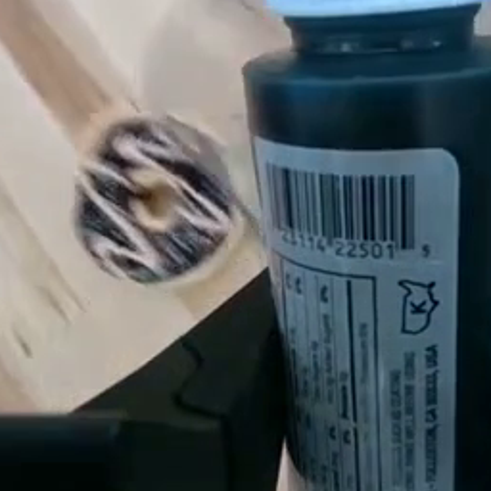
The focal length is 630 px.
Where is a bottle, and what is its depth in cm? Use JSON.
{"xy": [386, 106], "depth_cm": 6.2}
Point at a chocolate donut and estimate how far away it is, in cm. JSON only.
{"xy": [156, 211], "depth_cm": 28.5}
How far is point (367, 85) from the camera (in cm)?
6.2
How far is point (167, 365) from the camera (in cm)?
6.9
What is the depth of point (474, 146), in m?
0.065
